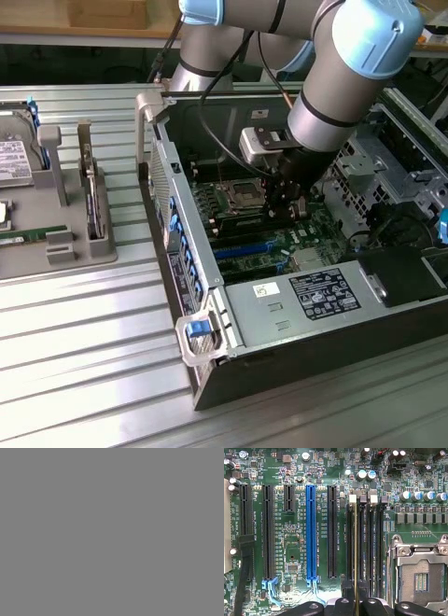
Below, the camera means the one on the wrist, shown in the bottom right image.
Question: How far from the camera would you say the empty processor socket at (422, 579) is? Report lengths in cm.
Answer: 20.3 centimeters

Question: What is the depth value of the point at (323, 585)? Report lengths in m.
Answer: 0.199 meters

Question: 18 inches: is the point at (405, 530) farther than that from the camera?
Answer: nope

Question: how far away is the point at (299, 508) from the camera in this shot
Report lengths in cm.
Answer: 19.3 centimeters

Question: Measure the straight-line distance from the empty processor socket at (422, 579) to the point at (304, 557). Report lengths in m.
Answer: 0.129 meters

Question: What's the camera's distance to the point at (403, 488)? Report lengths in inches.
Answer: 7.8 inches

